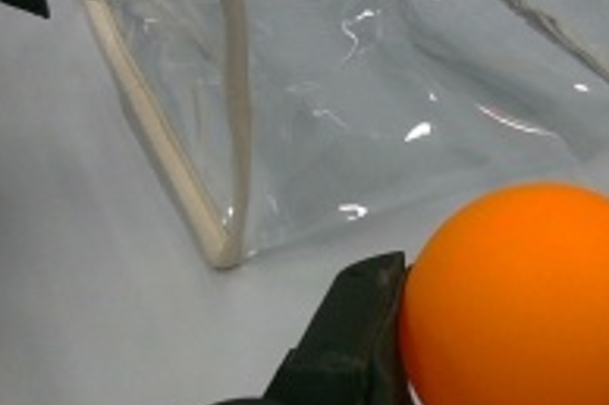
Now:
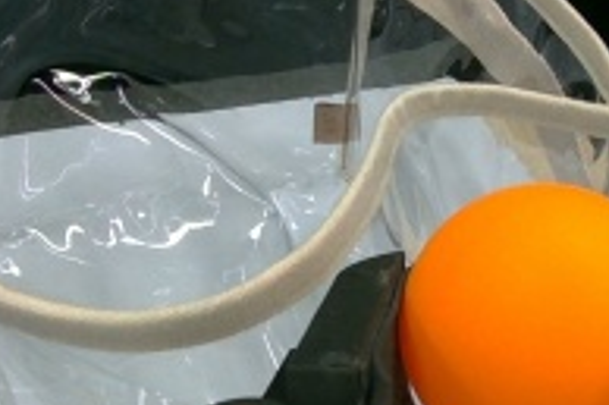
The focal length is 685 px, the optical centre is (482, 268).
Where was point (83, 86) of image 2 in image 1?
out of view
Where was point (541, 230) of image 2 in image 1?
moved
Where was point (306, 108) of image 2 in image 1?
out of view
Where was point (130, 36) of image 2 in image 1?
out of view
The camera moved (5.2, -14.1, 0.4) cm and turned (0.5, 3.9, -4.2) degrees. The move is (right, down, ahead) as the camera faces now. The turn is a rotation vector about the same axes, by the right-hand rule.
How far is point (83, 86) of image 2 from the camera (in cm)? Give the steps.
Match in image 1: out of view, so can't triangulate
Estimated depth ≈ 34.7 cm
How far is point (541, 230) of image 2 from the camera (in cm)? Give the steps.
Match in image 1: it moved, so can't triangulate
Estimated depth ≈ 8.6 cm
